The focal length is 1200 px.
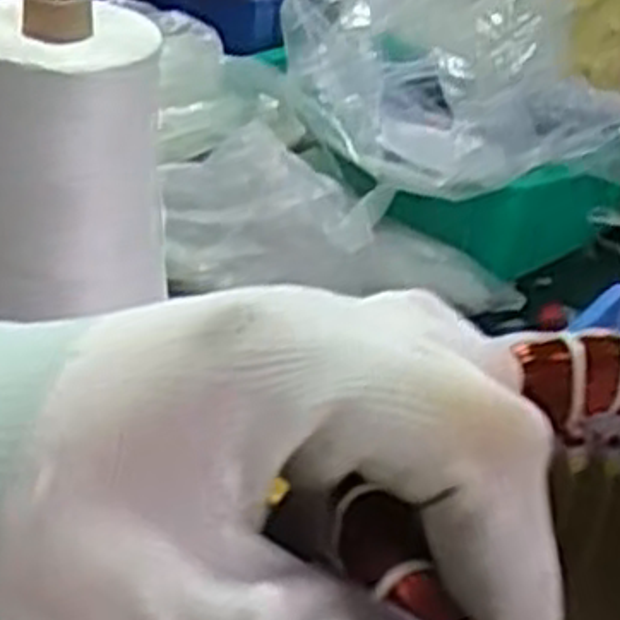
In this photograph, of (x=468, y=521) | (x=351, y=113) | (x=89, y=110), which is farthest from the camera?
(x=351, y=113)

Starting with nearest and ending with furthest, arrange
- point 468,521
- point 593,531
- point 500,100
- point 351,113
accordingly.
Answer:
point 468,521 < point 593,531 < point 500,100 < point 351,113

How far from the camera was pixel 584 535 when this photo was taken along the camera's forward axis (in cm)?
30.0

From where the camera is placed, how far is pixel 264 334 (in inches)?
8.26

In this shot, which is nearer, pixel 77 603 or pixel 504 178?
pixel 77 603

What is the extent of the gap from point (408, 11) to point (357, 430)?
487mm

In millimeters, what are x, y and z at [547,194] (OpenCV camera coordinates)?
(155, -75, 783)

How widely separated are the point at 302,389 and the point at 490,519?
38 mm

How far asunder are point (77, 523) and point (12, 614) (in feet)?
0.078

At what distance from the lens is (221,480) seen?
210 mm

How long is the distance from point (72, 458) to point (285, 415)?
0.038 meters

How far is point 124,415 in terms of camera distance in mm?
210

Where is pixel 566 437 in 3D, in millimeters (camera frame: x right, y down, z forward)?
(64, 32, 298)

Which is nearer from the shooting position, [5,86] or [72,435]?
[72,435]

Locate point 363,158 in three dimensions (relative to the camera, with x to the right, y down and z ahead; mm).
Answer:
(28, -78, 619)

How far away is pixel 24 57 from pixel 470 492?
370 mm

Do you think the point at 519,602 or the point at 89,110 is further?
the point at 89,110

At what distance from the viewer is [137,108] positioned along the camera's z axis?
511 millimetres

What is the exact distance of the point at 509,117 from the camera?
623 mm

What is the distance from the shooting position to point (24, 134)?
52.5cm

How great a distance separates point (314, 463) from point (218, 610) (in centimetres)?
2.9

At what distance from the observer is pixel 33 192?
0.539 m

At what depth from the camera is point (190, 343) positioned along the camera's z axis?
213 mm
